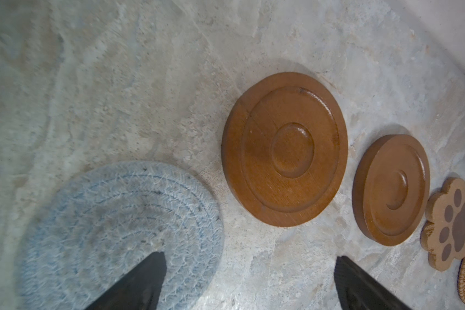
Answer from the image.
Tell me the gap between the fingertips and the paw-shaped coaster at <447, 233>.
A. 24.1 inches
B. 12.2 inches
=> B
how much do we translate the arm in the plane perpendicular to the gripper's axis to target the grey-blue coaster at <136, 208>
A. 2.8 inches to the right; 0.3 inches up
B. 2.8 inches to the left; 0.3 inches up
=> B
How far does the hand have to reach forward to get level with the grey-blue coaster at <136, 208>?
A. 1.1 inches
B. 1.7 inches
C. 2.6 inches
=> A
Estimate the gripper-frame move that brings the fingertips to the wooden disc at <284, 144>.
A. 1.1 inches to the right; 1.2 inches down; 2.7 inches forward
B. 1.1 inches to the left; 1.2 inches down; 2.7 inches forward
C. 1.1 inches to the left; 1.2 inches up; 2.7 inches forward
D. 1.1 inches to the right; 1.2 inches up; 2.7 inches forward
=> D
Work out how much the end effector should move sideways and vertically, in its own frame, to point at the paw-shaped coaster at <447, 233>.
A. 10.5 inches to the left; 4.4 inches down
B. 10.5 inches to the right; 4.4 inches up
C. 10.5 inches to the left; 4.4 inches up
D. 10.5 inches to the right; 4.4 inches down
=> D
